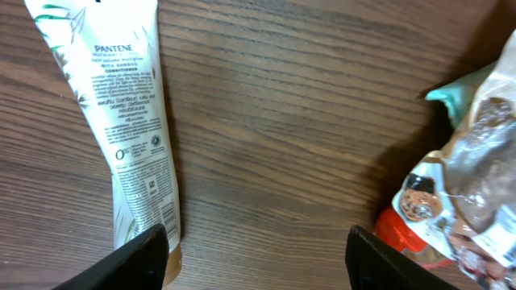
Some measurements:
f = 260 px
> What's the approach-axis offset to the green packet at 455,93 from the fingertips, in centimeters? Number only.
14.4
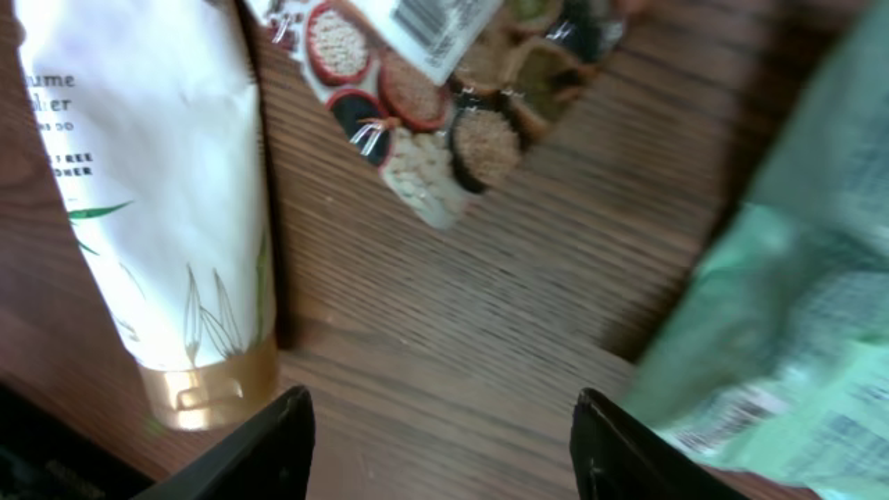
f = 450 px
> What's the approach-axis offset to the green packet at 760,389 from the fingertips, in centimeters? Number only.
0.9
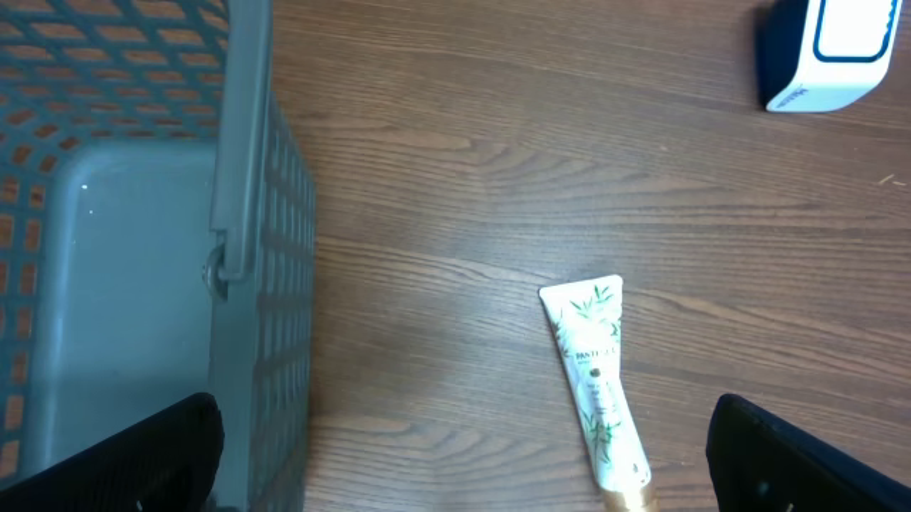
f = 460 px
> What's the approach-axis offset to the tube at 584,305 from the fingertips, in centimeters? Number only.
30.0
